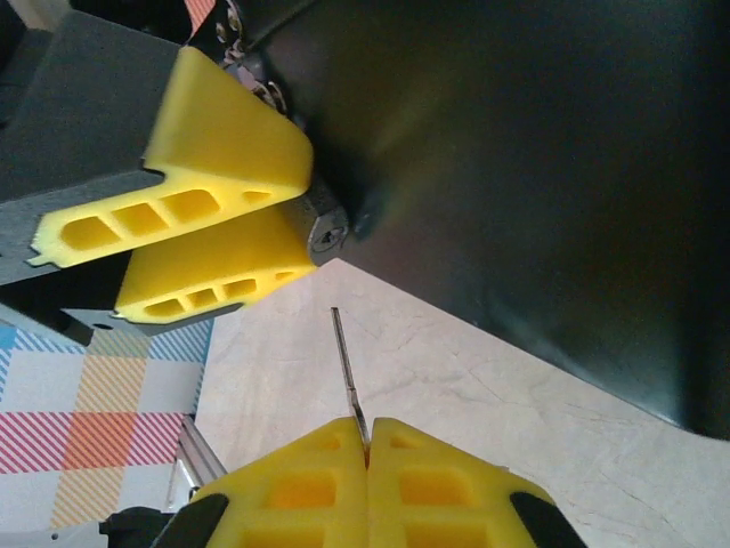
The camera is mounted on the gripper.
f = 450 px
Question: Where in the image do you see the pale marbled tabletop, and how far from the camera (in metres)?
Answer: (479, 389), 0.263 m

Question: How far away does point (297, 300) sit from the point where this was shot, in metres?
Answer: around 0.477 m

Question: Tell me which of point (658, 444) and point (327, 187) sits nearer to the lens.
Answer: point (327, 187)

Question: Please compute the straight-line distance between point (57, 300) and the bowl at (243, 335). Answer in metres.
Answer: I can't answer that: there isn't a bowl in the photo.

